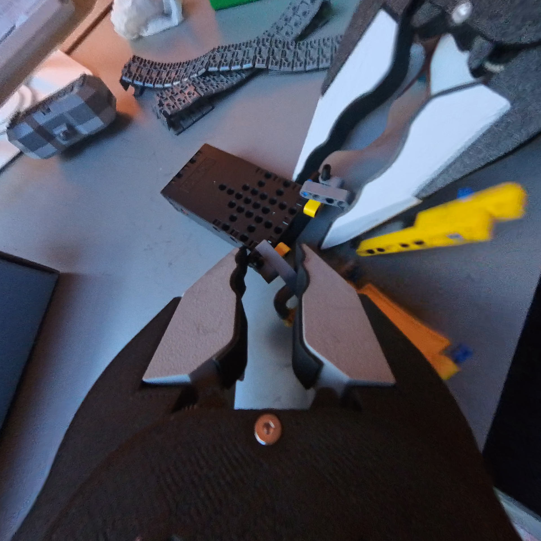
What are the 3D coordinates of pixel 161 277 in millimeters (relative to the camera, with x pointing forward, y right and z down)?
(183, -88, 6)

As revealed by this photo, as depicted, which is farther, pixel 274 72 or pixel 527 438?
pixel 274 72

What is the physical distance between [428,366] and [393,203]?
0.08 metres

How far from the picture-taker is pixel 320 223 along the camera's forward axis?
0.556ft

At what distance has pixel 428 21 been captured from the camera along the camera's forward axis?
0.310 ft

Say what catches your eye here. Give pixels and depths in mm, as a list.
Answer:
- grey table (102, 234): 211 mm
- black perforated box (234, 199): 161 mm
- grey-and-black block (61, 117): 221 mm
- yellow beam assembly (439, 225): 108 mm
- orange pin (283, 248): 142 mm
- dark flat case (23, 322): 177 mm

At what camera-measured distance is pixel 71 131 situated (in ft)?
0.76

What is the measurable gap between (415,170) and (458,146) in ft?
0.05

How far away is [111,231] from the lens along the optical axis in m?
0.21

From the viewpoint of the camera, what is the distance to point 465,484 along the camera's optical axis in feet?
0.15

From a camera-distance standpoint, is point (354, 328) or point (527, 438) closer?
point (354, 328)

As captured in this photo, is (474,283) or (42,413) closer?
(474,283)

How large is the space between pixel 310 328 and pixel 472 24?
124 mm

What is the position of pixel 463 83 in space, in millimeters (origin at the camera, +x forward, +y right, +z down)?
(96, 82, -79)

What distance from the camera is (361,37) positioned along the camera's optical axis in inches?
4.38

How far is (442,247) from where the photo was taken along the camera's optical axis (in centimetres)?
14.7

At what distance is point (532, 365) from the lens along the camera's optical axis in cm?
13.1

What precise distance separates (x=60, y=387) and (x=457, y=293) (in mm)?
282
